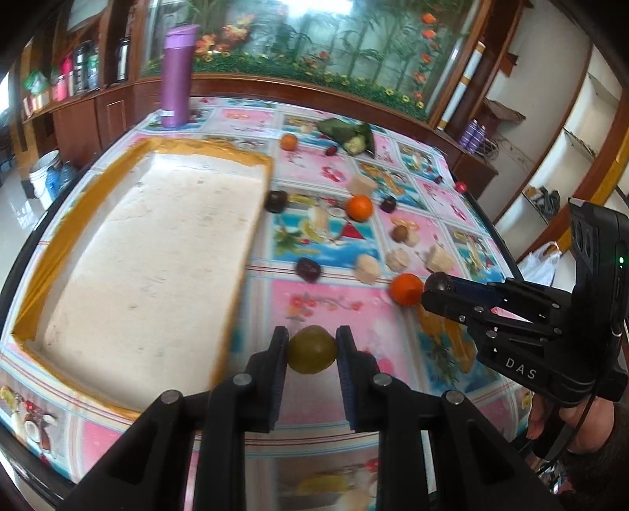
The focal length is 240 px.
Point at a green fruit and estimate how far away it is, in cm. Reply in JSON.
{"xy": [311, 346], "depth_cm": 11.2}
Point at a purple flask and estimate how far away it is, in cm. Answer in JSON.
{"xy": [173, 114], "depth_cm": 33.9}
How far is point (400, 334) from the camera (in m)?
0.214
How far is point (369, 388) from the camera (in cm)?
7.5
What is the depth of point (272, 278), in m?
0.216
